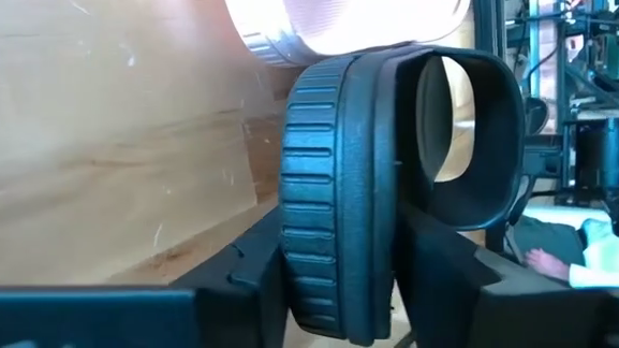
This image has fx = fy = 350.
Which of the ridged sole at (298, 285) or the pale pink slide at (347, 5) survives longer if the picture is cropped upward from its bottom? the pale pink slide
Suppose a depth sensor's output is colored so far things are bright and near things are dark. Which of the pale pink slide at (347, 5) or the ridged sole at (298, 285) shows up darker? the ridged sole
Which side of the photo, top or bottom, should a crop start from so that the black slide at (336, 198) disappears before the pale pink slide at (347, 5)? bottom
